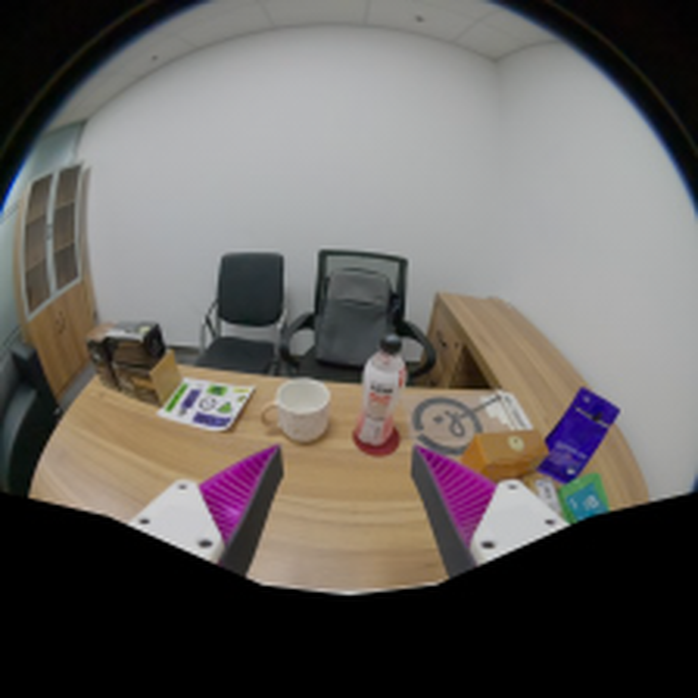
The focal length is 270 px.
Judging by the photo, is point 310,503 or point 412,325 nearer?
point 310,503

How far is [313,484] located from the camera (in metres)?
0.399

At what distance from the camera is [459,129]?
1.116 m

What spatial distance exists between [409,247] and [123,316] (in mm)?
2302

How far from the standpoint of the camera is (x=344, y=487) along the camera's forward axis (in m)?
0.399

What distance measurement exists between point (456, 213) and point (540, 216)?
0.549 metres

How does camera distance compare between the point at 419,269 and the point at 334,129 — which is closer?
the point at 334,129

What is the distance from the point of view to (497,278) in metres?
1.452

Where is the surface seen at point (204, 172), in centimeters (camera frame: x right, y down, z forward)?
(-89.9, -108.4, 123.4)

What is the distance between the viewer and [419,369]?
43.95 inches

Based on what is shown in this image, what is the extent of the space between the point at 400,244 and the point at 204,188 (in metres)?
1.278

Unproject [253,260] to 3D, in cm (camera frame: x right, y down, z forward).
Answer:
(-50.0, -46.1, 131.8)

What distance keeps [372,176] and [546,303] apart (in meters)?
1.135

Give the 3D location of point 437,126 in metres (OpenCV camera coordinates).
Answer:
(0.519, -1.303, 1.121)

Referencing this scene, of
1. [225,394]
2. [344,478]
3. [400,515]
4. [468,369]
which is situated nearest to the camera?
[400,515]

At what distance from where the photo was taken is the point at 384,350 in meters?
0.386

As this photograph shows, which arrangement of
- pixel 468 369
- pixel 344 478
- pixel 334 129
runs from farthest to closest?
pixel 334 129 > pixel 468 369 > pixel 344 478

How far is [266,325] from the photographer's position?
1.406 m

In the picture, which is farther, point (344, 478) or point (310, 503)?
point (344, 478)

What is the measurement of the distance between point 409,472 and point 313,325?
0.902m

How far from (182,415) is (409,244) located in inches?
57.50

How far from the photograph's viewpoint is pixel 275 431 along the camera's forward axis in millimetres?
489

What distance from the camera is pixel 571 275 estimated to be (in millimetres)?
813
